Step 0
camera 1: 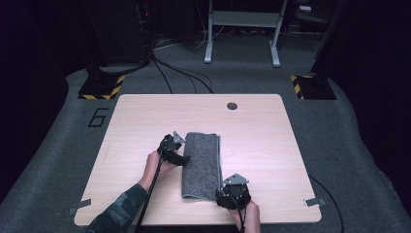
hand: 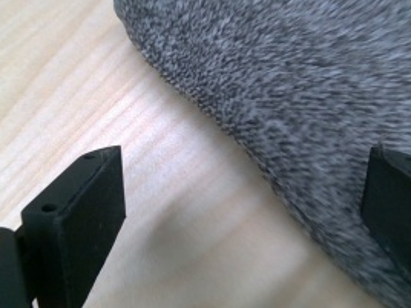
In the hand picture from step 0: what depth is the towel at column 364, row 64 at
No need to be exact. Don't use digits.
Four inches.
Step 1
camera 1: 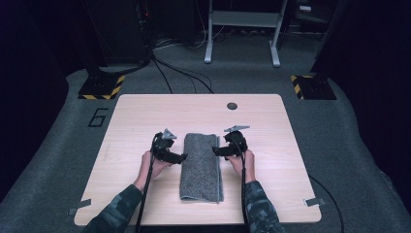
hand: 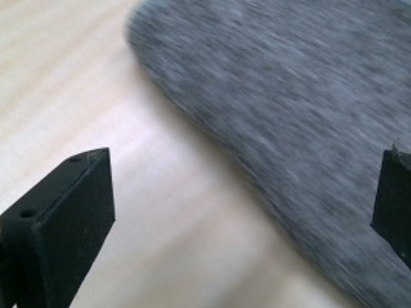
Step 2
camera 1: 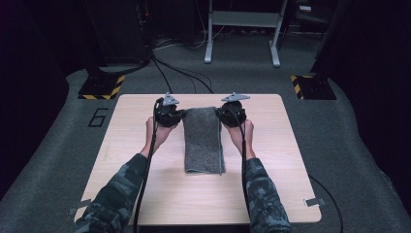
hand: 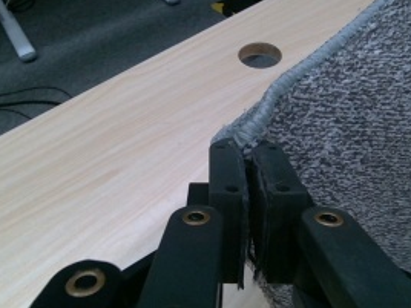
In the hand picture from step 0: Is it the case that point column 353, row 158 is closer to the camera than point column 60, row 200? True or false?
False.
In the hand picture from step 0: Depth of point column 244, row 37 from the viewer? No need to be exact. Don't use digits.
Five inches.
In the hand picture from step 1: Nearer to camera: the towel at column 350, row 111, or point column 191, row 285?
Point column 191, row 285.
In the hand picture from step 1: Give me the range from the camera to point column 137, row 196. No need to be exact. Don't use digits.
Six inches.
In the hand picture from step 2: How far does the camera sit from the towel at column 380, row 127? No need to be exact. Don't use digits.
Five inches.
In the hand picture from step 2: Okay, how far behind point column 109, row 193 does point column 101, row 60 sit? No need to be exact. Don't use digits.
Forty-seven inches.
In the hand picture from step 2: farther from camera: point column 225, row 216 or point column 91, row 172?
Point column 91, row 172.
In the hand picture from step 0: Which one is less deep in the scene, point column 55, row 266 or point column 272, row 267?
Point column 55, row 266.
